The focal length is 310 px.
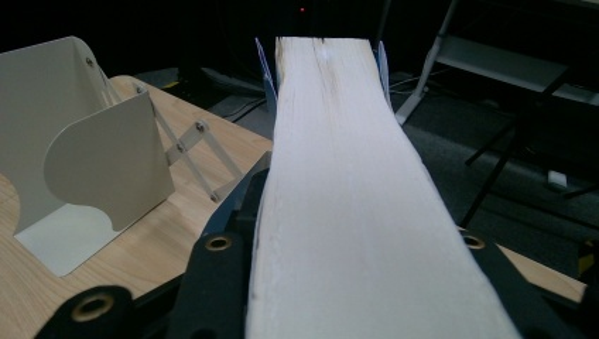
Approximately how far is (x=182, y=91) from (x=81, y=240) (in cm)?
155.1

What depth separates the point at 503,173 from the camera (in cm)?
143.8

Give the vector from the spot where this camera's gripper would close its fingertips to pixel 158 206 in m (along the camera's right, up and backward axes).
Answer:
(-0.176, -0.039, -0.254)

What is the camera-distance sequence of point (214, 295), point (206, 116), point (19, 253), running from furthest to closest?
point (206, 116)
point (19, 253)
point (214, 295)

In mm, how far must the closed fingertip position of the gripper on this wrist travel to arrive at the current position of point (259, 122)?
1553

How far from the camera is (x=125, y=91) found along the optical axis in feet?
1.755

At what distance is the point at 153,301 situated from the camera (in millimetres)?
67

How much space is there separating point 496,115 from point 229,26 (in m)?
1.587

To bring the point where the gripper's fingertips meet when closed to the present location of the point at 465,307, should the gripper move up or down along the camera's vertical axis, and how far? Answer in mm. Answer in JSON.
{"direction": "down", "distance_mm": 19}

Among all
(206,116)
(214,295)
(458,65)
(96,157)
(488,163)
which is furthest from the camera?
(458,65)

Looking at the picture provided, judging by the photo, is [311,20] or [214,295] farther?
[311,20]

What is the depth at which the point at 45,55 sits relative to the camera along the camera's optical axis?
0.283 metres

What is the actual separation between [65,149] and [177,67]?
1.693m

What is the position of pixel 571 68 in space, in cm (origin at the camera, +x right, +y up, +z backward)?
(67.9, 25.1, -76.0)

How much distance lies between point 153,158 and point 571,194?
167.8cm

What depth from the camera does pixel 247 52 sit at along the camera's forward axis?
1.677 metres

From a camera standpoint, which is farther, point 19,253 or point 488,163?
point 488,163

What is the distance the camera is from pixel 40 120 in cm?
29.7

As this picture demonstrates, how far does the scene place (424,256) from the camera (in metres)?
0.066

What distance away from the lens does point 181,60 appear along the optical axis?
1.613 m

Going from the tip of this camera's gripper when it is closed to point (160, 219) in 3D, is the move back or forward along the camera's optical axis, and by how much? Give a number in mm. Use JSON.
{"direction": "forward", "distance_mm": 242}

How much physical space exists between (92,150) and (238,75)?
5.357 feet

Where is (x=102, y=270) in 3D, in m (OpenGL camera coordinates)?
(-0.198, -0.102, -0.307)

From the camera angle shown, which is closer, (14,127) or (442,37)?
(14,127)

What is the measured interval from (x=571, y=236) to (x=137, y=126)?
5.188ft

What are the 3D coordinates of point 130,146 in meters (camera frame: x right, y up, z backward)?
(-0.158, 0.022, -0.287)

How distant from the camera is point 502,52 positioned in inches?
58.86
